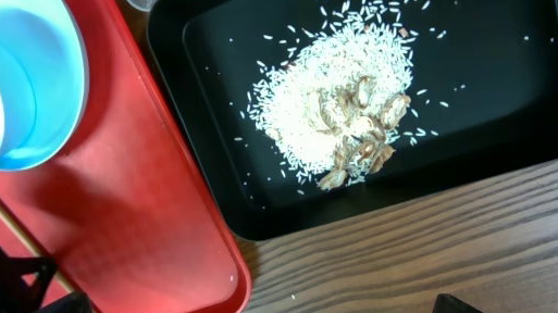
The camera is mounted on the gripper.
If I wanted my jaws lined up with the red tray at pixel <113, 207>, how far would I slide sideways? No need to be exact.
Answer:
Left: 14 centimeters.
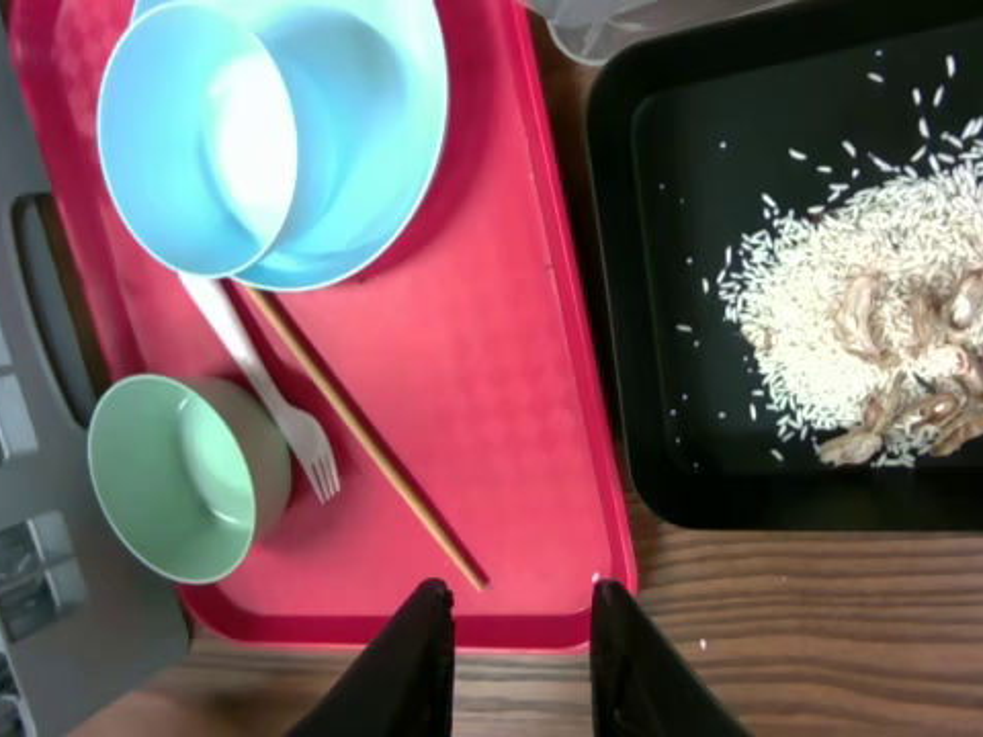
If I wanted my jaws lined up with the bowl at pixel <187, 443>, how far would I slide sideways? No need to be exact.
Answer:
Left: 21 centimeters.
